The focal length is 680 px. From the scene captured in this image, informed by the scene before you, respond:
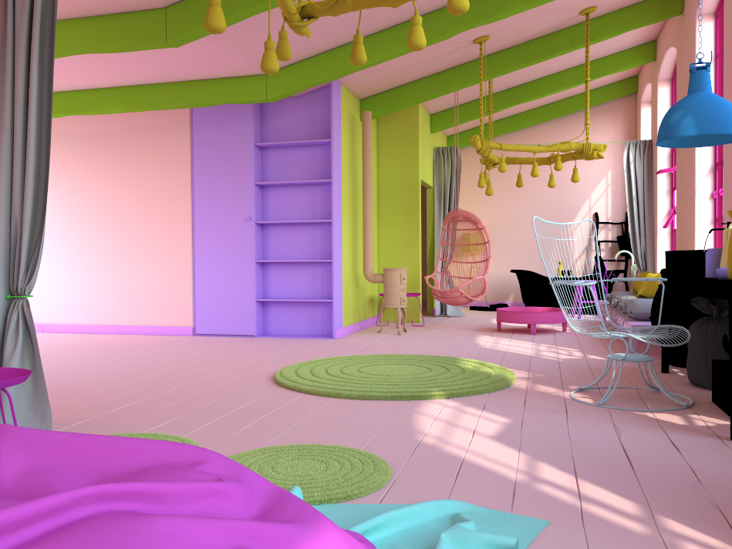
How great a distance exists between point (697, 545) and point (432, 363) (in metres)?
3.60

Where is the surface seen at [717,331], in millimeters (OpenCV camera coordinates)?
(2482, 405, 4869)

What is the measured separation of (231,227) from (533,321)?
12.6 feet

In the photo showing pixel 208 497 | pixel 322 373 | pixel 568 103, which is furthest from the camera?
pixel 568 103

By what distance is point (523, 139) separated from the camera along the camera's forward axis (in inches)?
501

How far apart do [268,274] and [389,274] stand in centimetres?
150

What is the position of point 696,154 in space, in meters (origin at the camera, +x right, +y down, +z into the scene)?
(3.64, -1.32, 7.58)

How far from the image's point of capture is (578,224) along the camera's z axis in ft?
41.1

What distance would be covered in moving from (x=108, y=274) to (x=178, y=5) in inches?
175

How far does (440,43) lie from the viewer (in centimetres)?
782

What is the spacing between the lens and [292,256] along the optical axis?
8387 millimetres

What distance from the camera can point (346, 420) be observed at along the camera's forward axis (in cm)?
399

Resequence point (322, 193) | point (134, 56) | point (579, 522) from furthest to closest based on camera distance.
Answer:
point (322, 193), point (134, 56), point (579, 522)

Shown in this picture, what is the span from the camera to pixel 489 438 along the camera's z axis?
11.8 feet

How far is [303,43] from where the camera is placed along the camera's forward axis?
678cm

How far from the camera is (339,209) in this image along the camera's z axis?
26.9 ft

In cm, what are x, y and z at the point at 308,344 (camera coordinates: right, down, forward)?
(-64, 77, 759)

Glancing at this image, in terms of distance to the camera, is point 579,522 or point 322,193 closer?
point 579,522

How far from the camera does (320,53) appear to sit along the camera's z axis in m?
7.16

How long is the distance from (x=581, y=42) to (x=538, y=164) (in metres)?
1.55

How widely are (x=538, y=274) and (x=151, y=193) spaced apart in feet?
22.5

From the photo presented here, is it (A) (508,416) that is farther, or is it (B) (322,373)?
(B) (322,373)

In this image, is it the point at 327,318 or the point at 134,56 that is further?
the point at 327,318
